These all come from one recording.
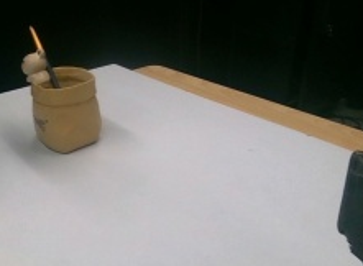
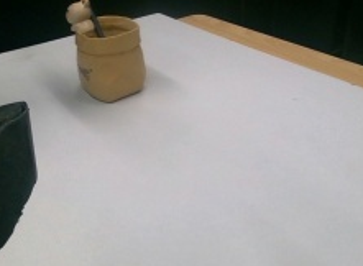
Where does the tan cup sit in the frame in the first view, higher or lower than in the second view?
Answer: lower
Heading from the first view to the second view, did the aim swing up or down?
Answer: down
